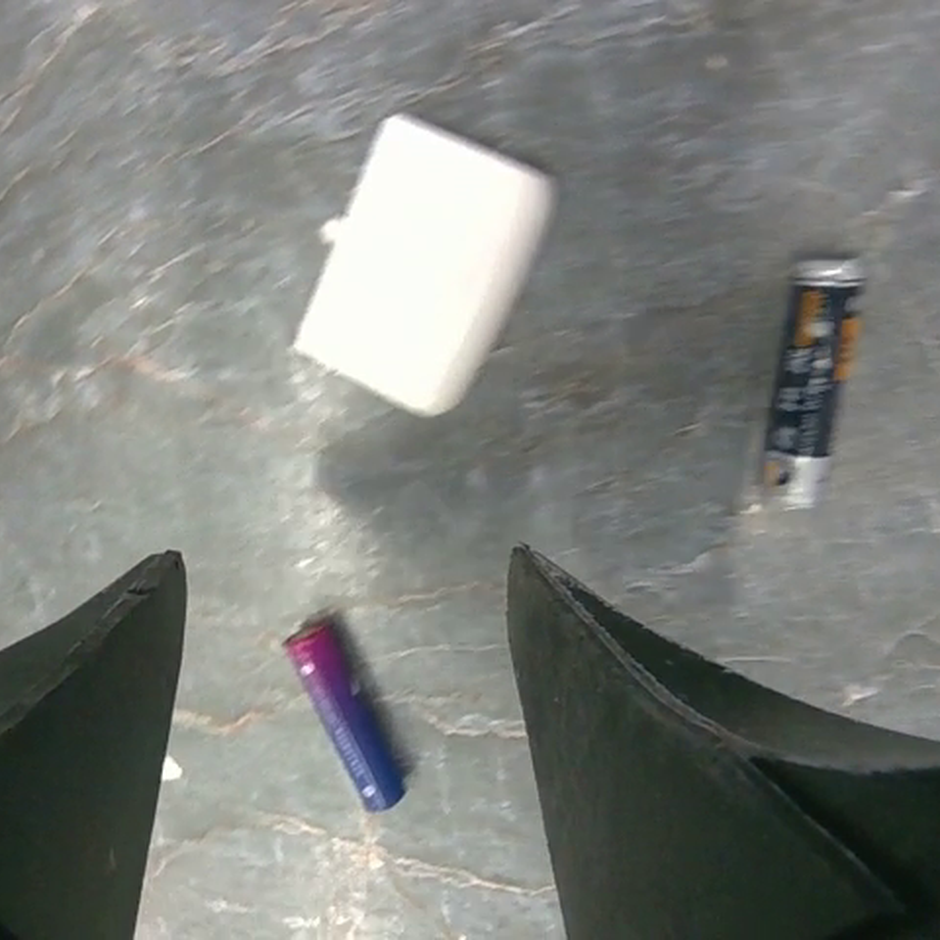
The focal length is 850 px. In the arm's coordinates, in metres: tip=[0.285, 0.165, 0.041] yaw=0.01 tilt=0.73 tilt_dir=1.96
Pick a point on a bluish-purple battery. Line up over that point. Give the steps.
Bluish-purple battery: pixel (312, 645)
Where the gripper would land: (394, 521)
Gap right in the image ≈ -0.017 m
Gap up in the image ≈ -0.029 m
Image right, in the arm's axes = (cos(yaw), sin(yaw)) = (cos(0.01), sin(0.01)) = (1.000, 0.010)
Image up, in the arm's axes = (-sin(yaw), cos(yaw)) = (-0.010, 1.000)
Move = gap right · image right + gap up · image up = -0.017 · (1.000, 0.010) + (-0.029) · (-0.010, 1.000) = (-0.017, -0.029) m
Target = tip + move = (0.285, 0.165) + (-0.017, -0.029) = (0.268, 0.136) m
Distance to move = √((-0.017)² + (-0.029)²) = 0.034 m
Lined up before the move (within 0.02 m)? 0.034 ≥ 0.02, so no
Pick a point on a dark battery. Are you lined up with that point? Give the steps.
Dark battery: pixel (821, 331)
Where the gripper would land: (394, 521)
Gap right in the image ≈ 0.075 m
Gap up in the image ≈ 0.041 m
Image right, in the arm's axes = (cos(yaw), sin(yaw)) = (cos(0.01), sin(0.01)) = (1.000, 0.010)
Image up, in the arm's axes = (-sin(yaw), cos(yaw)) = (-0.010, 1.000)
Move = gap right · image right + gap up · image up = 0.075 · (1.000, 0.010) + 0.041 · (-0.010, 1.000) = (0.075, 0.042) m
Target = tip + move = (0.285, 0.165) + (0.075, 0.042) = (0.360, 0.207) m
Distance to move = √(0.075² + 0.042²) = 0.086 m
Lined up (within 0.02 m)? 0.086 ≥ 0.02, so no
